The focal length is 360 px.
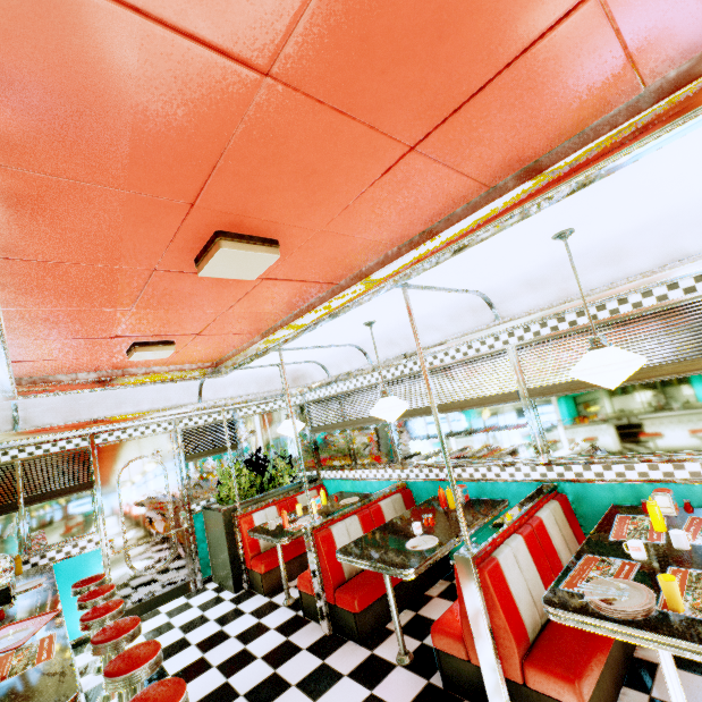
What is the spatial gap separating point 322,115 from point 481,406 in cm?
358

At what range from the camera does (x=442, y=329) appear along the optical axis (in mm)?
4313

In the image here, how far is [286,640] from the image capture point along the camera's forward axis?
3864mm

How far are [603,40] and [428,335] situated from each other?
341 centimetres

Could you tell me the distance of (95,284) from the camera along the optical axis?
2.03m

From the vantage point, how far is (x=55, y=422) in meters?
4.28

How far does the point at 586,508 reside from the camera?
341 centimetres

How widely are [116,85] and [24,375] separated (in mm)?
3713

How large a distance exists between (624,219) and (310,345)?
3264 millimetres

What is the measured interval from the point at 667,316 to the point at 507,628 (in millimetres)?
2627

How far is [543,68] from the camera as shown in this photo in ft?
4.03

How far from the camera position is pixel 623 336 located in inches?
122

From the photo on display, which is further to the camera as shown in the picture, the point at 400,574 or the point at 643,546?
the point at 400,574

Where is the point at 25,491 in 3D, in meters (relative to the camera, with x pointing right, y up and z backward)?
(-4.30, -1.86, -4.80)

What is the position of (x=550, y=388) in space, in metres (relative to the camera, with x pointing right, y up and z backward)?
(1.96, -0.37, -3.55)

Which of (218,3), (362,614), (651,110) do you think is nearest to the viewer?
(218,3)

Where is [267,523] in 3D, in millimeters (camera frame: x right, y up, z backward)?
(-1196, -2457, -5161)

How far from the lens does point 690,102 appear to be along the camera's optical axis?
133cm

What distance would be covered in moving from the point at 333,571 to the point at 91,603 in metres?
2.76

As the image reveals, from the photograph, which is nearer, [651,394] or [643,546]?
[643,546]

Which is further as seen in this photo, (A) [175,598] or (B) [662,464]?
(A) [175,598]

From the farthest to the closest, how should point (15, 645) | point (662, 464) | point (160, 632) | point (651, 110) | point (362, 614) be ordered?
point (160, 632) → point (362, 614) → point (662, 464) → point (15, 645) → point (651, 110)

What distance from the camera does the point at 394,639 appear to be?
350 centimetres
